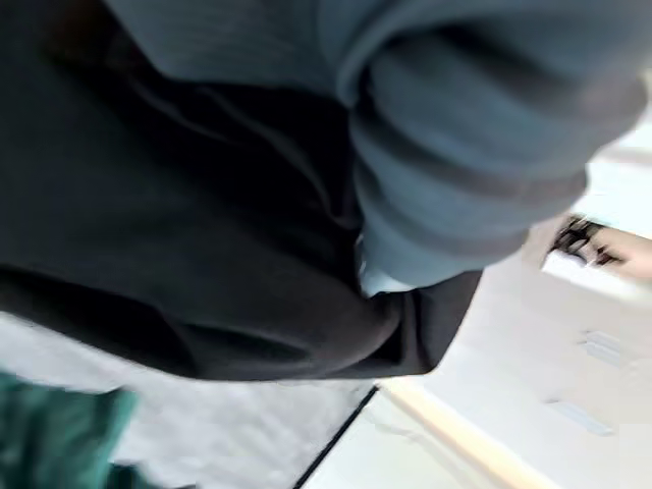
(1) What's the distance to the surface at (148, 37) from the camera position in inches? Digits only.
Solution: 2.9
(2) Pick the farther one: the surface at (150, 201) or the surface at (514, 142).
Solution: surface at (150, 201)
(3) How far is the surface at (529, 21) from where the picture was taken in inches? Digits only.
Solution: 2.0
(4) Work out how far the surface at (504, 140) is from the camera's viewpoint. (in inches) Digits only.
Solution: 2.4
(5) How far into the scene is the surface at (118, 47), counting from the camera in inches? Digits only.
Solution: 3.3
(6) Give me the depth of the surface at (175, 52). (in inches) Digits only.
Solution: 3.0
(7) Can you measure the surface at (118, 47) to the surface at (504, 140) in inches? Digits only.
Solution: 4.0
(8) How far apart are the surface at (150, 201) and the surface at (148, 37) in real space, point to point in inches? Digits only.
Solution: 1.6
